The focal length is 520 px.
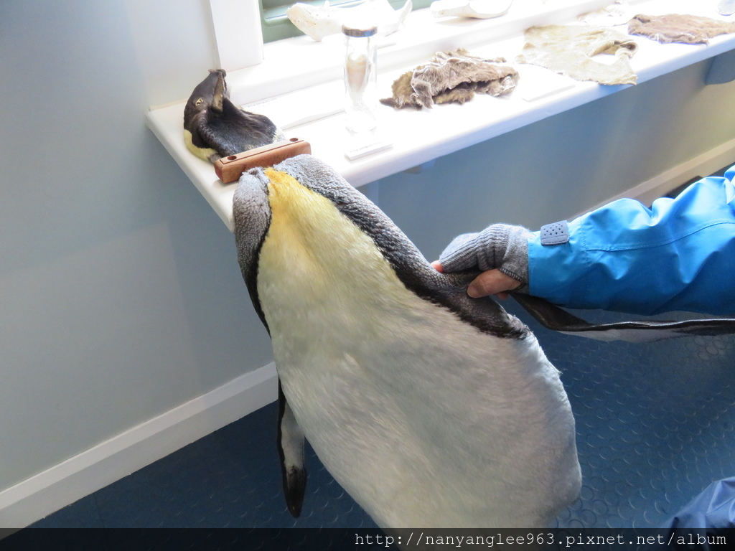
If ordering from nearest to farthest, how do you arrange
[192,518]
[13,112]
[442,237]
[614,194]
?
[13,112]
[192,518]
[442,237]
[614,194]

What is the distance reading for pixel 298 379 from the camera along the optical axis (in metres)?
0.62

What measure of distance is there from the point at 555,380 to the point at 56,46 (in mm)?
764

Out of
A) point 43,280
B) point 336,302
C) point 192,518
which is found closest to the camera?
point 336,302

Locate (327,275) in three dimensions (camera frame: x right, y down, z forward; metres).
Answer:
(-0.04, 0.00, 0.55)

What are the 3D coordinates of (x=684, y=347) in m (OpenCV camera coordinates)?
(0.84, 0.19, 1.38)

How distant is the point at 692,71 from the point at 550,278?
131 cm

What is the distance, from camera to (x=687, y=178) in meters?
1.89

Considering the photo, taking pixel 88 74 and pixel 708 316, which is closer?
pixel 88 74

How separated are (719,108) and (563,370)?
44.6 inches

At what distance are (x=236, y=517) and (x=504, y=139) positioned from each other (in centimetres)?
103

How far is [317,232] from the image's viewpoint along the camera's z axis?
54 cm

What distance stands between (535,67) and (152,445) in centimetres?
112

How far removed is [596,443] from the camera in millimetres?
1174

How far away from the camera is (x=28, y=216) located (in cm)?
79

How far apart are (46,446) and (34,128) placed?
664 mm

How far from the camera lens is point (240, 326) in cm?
115

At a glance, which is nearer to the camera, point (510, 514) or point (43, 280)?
point (510, 514)

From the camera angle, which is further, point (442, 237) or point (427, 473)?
point (442, 237)

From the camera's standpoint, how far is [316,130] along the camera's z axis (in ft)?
2.56

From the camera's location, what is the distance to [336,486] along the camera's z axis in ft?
3.72

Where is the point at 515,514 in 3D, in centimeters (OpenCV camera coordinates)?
(18, 29, 63)

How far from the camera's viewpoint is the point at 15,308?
86 cm
